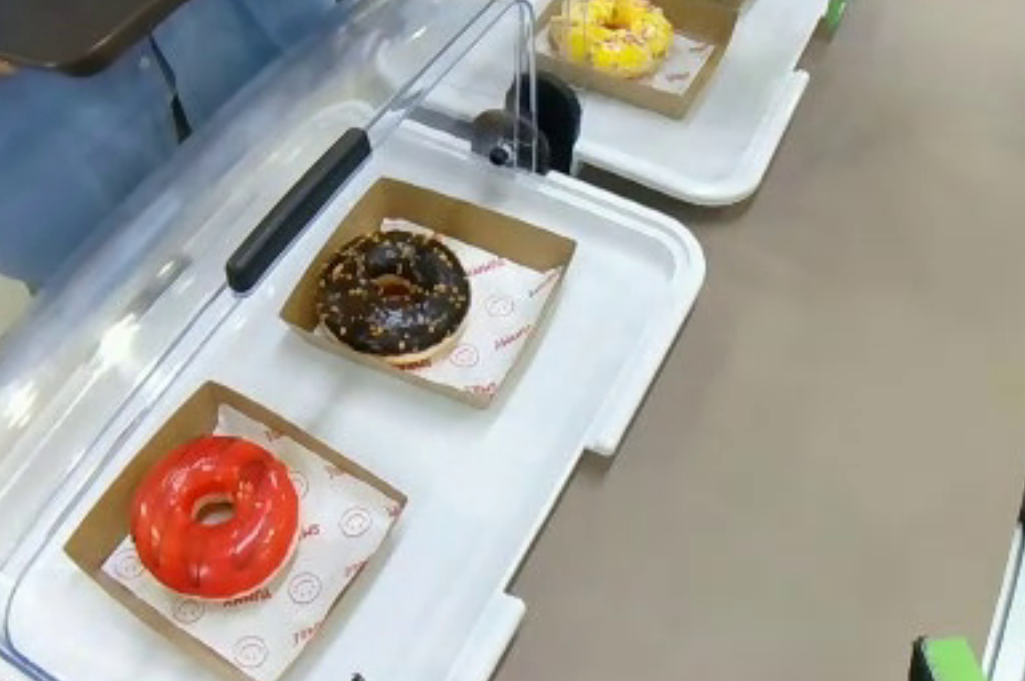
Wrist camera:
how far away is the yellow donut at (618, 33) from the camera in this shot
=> around 72 centimeters
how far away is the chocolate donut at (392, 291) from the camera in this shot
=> around 57 centimeters
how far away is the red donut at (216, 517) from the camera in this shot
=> around 49 centimeters
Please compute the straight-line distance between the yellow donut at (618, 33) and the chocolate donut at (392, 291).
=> around 30 centimeters
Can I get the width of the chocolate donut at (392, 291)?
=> around 9 centimeters
